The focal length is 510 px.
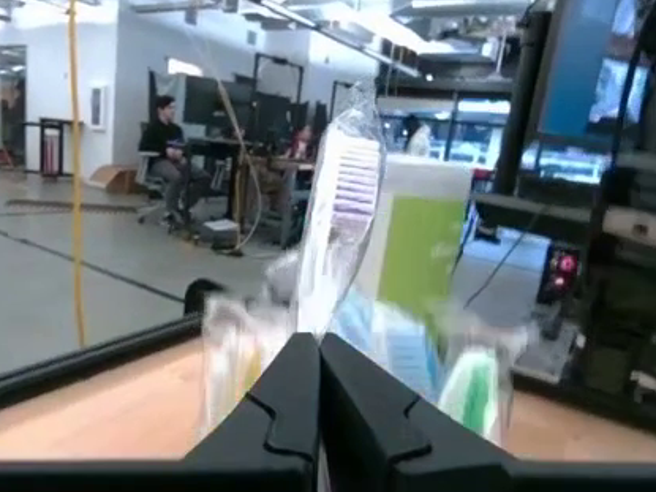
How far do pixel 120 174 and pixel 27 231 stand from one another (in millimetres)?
1335

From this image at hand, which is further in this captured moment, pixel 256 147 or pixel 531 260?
pixel 256 147

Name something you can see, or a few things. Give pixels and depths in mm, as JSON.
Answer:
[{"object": "wrapped toothbrush", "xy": [339, 209], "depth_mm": 133}]

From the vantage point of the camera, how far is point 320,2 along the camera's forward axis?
4.936 meters

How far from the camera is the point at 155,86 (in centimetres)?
486.5

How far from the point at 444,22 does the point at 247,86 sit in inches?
75.42

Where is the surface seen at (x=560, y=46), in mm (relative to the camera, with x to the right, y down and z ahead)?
(422, -366, 1006)

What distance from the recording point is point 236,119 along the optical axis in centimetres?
475.6

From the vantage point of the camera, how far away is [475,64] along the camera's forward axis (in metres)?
4.988

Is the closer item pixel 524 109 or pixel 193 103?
pixel 524 109

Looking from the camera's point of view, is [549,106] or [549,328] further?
[549,106]

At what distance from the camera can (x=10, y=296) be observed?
270.8 cm

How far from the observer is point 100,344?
1.427 feet

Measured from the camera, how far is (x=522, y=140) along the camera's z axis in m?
1.094

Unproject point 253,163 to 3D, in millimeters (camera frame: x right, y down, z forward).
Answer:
(-705, -765, 4761)

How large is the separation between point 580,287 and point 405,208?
0.653 ft

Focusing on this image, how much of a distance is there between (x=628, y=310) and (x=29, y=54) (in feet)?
18.504

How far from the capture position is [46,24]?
4688 mm
